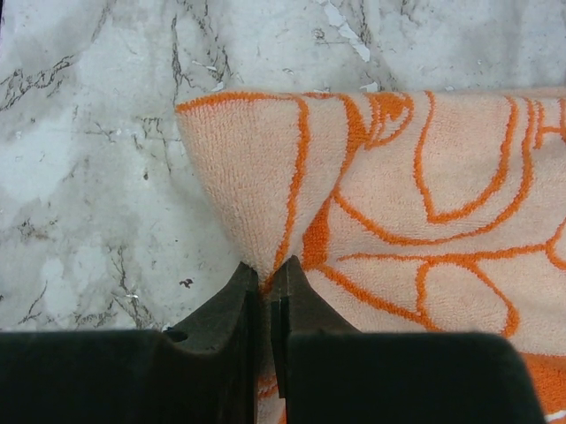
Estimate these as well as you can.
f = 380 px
What's the distance to the marble table at pixel (88, 177) from the camera position? Use cm.
17.7
What is the distance between the point at (320, 134) and the marble table at pixel (88, 177), measured point to point? Use cm.
10.8
the point at (478, 87) further than 10cm from cam
yes
How far are the point at (537, 21) and the point at (346, 169) from each other? Use cm.
15.0
Quick one: depth of the point at (244, 254)? Use cm.
13.4
